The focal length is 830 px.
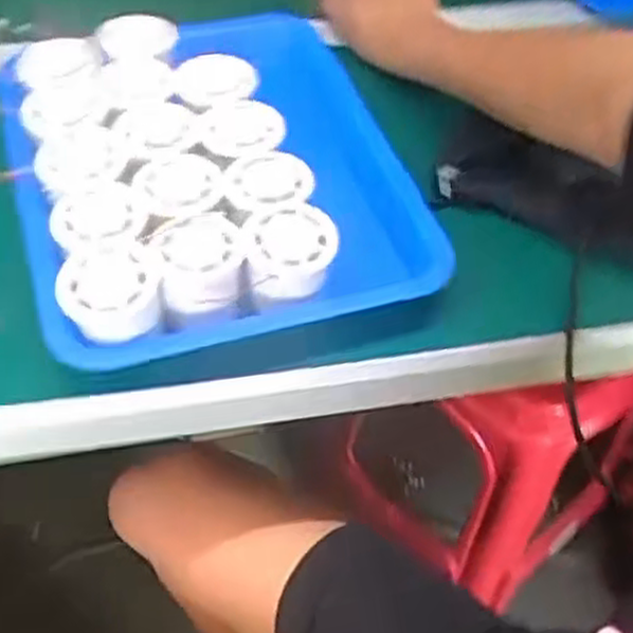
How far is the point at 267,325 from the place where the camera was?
0.50 m

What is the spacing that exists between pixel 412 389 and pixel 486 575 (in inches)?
22.11

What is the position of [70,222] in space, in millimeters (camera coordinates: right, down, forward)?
(-150, -57, 501)

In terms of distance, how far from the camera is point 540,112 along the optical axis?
0.65 m

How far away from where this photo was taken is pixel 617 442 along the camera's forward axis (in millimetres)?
1169

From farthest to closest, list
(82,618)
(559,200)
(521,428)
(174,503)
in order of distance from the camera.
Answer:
(82,618) > (521,428) > (174,503) > (559,200)

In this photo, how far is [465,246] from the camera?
1.949 feet

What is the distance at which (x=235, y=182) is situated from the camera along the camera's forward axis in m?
0.54

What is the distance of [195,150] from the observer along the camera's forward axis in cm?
56.0

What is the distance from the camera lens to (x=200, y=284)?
48.6 centimetres

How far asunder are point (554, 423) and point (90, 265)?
21.56 inches

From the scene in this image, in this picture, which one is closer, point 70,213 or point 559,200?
point 70,213

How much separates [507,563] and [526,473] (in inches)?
5.94

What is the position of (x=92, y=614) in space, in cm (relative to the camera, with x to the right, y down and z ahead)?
(-31.0, 41.2, 111.4)

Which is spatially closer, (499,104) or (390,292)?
(390,292)

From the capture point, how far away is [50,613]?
1094 millimetres

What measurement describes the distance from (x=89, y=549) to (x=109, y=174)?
73.1 cm

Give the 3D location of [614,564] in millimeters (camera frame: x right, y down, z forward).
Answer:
(409, 342, 1144)

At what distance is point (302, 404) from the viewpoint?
54.6cm

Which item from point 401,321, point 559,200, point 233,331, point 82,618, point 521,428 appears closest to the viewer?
point 233,331

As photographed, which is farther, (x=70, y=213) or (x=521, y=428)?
(x=521, y=428)

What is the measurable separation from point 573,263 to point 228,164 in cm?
24.5

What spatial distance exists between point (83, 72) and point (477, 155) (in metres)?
0.29
